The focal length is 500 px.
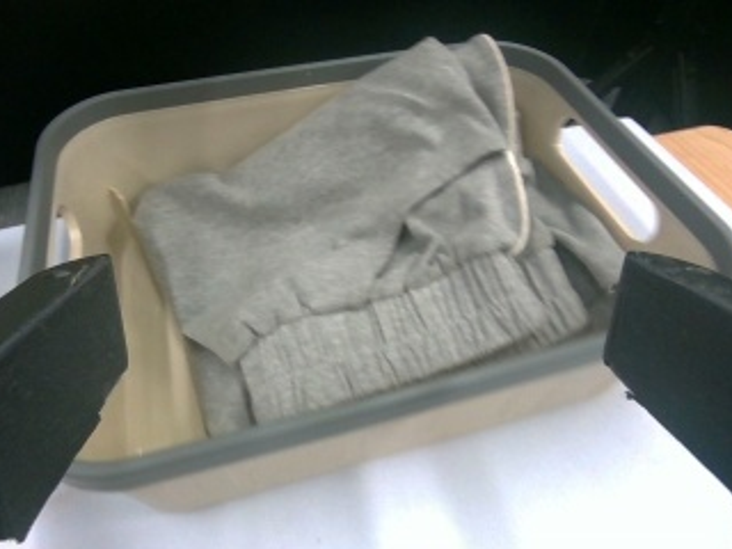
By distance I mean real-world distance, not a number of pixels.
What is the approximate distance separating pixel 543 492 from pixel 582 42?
1282 mm

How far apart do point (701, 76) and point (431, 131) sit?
1.26m

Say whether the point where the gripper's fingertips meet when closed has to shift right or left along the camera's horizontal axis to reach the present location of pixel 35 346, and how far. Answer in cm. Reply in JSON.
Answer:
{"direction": "left", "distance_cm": 4.3}

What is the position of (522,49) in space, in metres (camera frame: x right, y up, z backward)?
(0.088, 0.128, -0.288)

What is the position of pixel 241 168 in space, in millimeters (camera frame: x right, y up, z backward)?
(-72, 61, -280)

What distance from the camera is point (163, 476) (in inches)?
5.60

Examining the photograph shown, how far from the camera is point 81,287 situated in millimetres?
72

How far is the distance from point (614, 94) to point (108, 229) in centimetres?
142.1

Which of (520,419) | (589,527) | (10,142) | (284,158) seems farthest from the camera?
(10,142)

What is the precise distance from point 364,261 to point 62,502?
0.578ft

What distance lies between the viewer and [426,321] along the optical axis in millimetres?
231

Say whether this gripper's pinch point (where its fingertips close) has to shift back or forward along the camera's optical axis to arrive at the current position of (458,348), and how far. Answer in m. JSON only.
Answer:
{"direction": "forward", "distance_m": 0.112}

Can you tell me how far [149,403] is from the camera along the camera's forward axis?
231 millimetres

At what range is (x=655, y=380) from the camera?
0.250 ft

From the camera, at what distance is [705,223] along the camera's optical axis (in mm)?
213

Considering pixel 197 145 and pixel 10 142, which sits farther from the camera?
pixel 10 142

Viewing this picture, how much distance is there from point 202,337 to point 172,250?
0.06 m

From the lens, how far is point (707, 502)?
0.23 metres

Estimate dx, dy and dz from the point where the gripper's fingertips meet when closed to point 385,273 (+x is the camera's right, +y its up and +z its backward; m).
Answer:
(0.009, 0.007, -0.133)

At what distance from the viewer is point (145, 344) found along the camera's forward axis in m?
0.25

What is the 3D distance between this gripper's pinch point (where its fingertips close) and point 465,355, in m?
0.12

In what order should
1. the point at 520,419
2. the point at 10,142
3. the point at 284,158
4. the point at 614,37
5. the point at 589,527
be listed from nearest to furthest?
1. the point at 589,527
2. the point at 520,419
3. the point at 284,158
4. the point at 10,142
5. the point at 614,37

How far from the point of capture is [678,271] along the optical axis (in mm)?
75

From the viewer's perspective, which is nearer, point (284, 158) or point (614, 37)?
point (284, 158)

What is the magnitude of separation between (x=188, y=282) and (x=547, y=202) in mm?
200

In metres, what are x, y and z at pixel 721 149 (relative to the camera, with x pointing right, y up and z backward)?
(0.287, 0.101, -0.423)

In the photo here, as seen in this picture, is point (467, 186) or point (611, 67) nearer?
point (467, 186)
